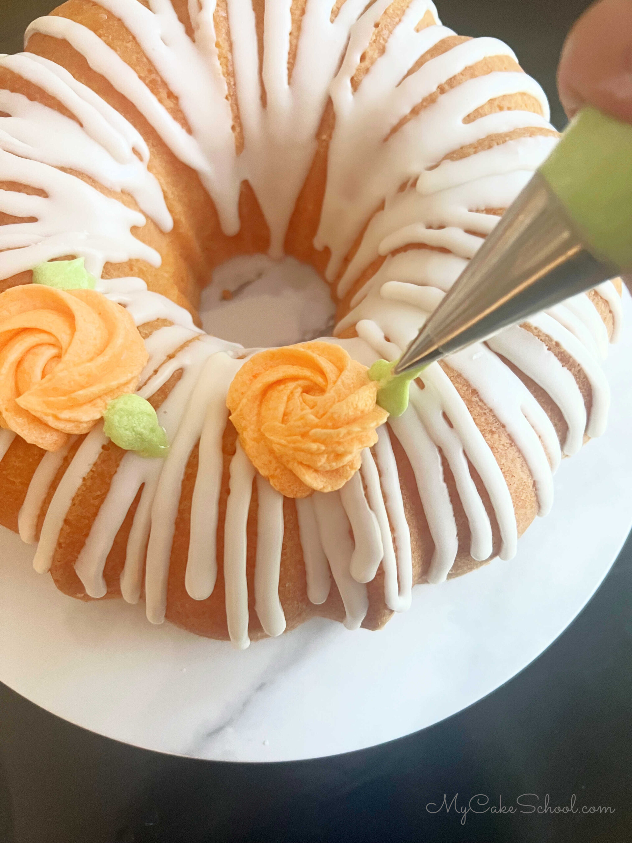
distance from camera to the cake center hole at (267, 302)? -> ~0.380 meters
The orange frosting rosette at (305, 416) and the cake center hole at (267, 302): distance? -> ~0.141 meters
Can you tell whether the green frosting leaf at (135, 426) is broader than 0.03 meters? Reply YES or NO. -> NO
Guess how far the green frosting leaf at (135, 426) is from the lens. -> ~0.265 meters
open gripper how much for the orange frosting rosette at (305, 416)? -> ~0.049 meters
